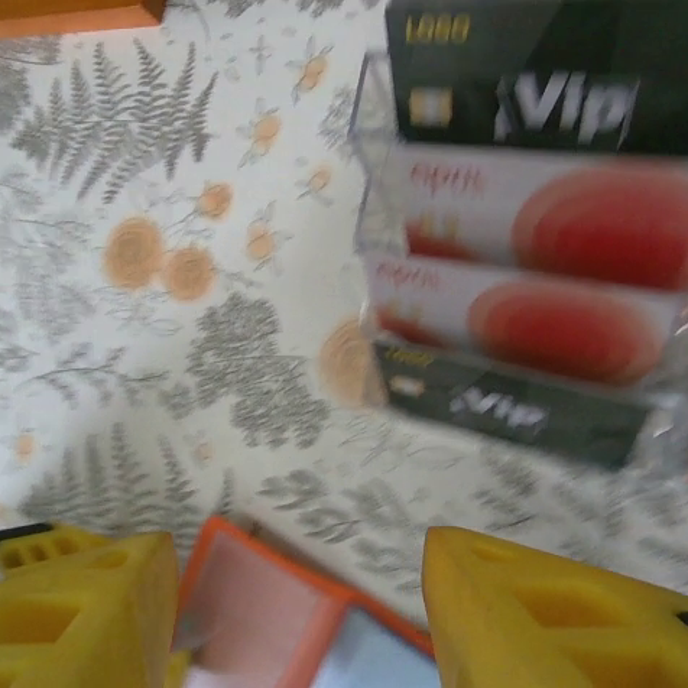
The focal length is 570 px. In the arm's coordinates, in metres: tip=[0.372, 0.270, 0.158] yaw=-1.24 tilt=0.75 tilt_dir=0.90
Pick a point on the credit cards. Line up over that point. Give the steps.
Credit cards: at (549, 227)
Spot straight below the gripper: (464, 486)
Offset right in the image ≈ 0.041 m
Offset up in the image ≈ 0.074 m
Image right, in the arm's axes = (cos(yaw), sin(yaw)) = (cos(-1.24), sin(-1.24)) = (0.325, -0.946)
Image up, in the arm's axes = (-sin(yaw), cos(yaw)) = (0.946, 0.325)
Move = offset right * image right + offset up * image up = 0.041 * (0.325, -0.946) + 0.074 * (0.946, 0.325) = (0.083, -0.015) m
Goal = tip + move = (0.372, 0.270) + (0.083, -0.015) = (0.455, 0.255) m
Distance to move = sqrt(0.083^2 + (-0.015)^2) = 0.084 m
Lined up before moving (within 0.02 m)? 0.084 >= 0.02, so no
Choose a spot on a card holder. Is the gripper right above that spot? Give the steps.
Card holder: at (382, 211)
Spot straight below the gripper: (464, 486)
Offset right in the image ≈ -0.005 m
Offset up in the image ≈ 0.087 m
Image right, in the arm's axes = (cos(yaw), sin(yaw)) = (cos(-1.24), sin(-1.24)) = (0.325, -0.946)
Image up, in the arm's axes = (-sin(yaw), cos(yaw)) = (0.946, 0.325)
Move = offset right * image right + offset up * image up = -0.005 * (0.325, -0.946) + 0.087 * (0.946, 0.325) = (0.081, 0.033) m
Goal = tip + move = (0.372, 0.270) + (0.081, 0.033) = (0.453, 0.303) m
Distance to move = sqrt(0.081^2 + 0.033^2) = 0.087 m
Lined up (within 0.02 m)? 0.087 >= 0.02, so no
